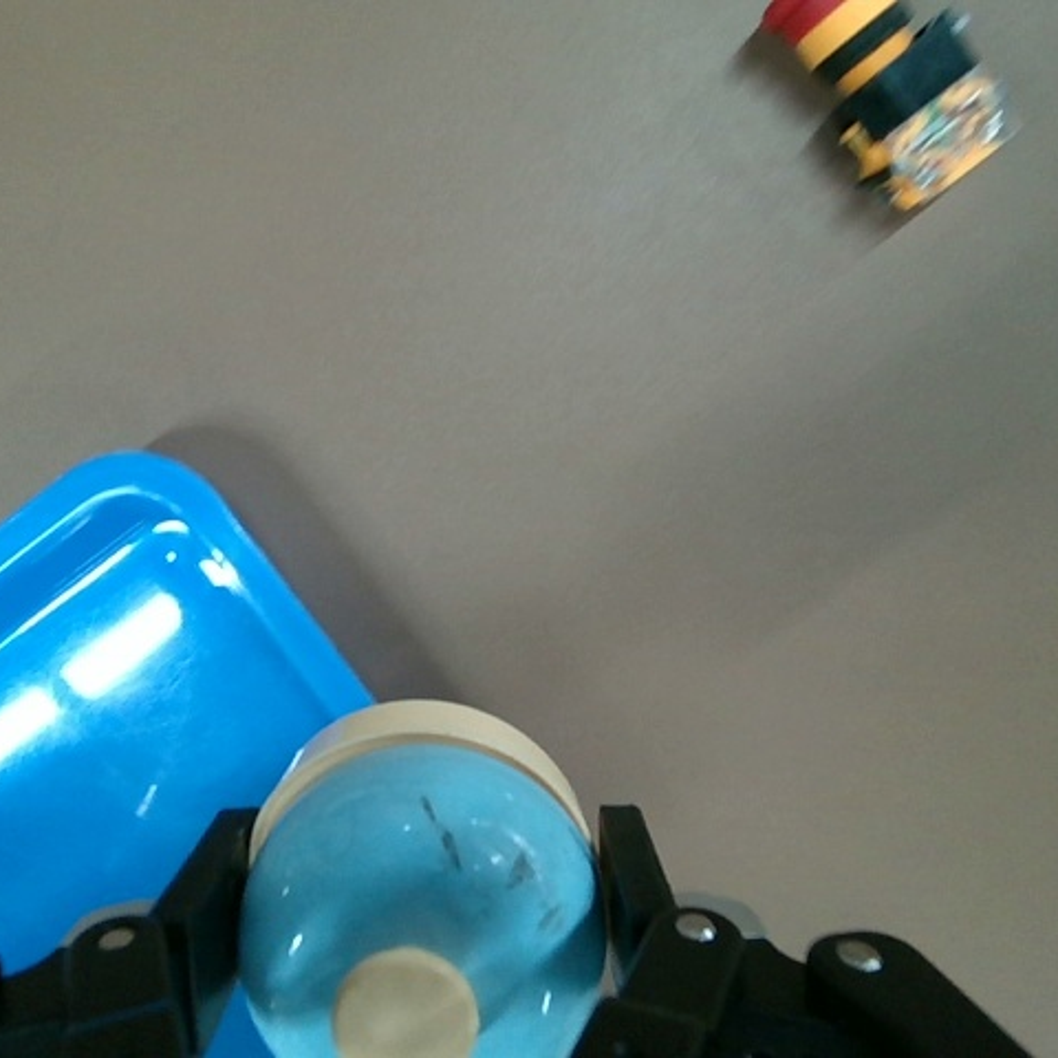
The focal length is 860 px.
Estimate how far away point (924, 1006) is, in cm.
9.4
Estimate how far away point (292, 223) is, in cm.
28.8
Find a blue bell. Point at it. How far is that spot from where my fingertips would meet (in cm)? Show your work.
Where the fingertips would meet: pixel (426, 843), depth ≈ 16.4 cm
Blue bell: pixel (426, 887), depth ≈ 11.9 cm
Forward = object depth - fingertip depth = 11.9 - 16.4 = -4.5 cm
Right of the fingertips ≈ 0.3 cm
Down from the fingertips ≈ -1.0 cm
Straight-line distance = √(forward² + right² + down²) = √((-4.5)² + 0.3² + (-1.0)²) = 4.6 cm
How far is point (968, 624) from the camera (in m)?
0.296
